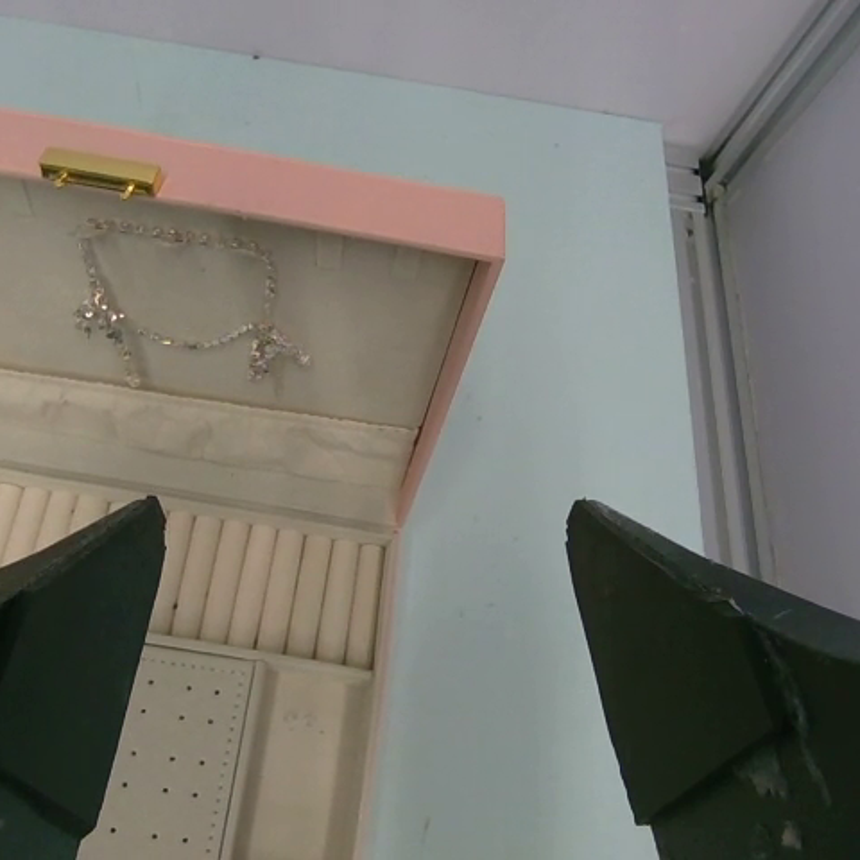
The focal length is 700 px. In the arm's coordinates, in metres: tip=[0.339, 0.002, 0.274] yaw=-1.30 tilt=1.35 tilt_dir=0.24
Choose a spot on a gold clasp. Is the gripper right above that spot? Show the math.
Gold clasp: at (103, 172)
Going straight down, the gripper lands at: (324, 654)
Gap right in the picture ≈ -0.071 m
Gap up in the picture ≈ 0.098 m
Picture right, in the arm's axes = (cos(yaw), sin(yaw)) = (cos(-1.30), sin(-1.30)) = (0.267, -0.964)
Picture up, in the arm's axes = (-sin(yaw), cos(yaw)) = (0.964, 0.267)
Move = gap right × picture right + gap up × picture up = -0.071 × (0.267, -0.964) + 0.098 × (0.964, 0.267) = (0.076, 0.095) m
New position = tip + move = (0.339, 0.002) + (0.076, 0.095) = (0.415, 0.097) m
Distance to move = √(0.076² + 0.095²) = 0.122 m
Lined up (within 0.02 m)? 0.122 ≥ 0.02, so no
